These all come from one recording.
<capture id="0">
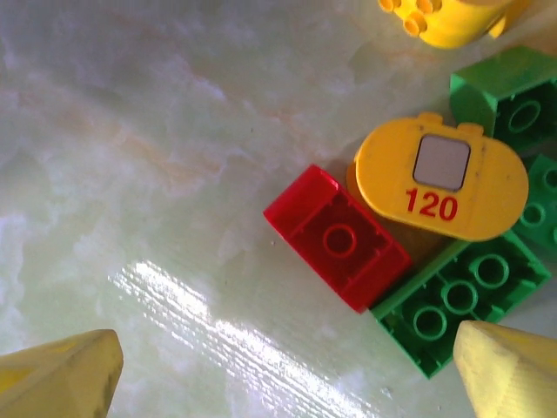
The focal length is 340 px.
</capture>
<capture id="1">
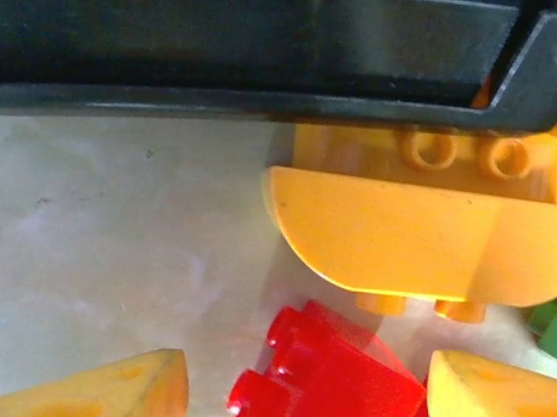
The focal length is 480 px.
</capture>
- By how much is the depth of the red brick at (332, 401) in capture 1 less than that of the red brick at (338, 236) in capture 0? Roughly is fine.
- 56 mm
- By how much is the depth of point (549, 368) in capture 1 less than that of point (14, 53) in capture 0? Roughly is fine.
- 52 mm
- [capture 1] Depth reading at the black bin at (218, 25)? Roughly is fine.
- 68 mm
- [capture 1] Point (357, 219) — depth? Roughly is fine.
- 80 mm
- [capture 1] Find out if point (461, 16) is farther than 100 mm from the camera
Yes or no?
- no
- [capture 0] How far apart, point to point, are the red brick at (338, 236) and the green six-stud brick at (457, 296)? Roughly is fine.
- 55 mm
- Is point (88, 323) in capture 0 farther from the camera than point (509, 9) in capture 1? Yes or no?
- yes
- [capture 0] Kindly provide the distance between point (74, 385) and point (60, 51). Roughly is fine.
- 165 mm
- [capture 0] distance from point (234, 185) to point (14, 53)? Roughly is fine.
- 132 mm
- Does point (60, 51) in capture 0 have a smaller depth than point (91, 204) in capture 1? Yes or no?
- no
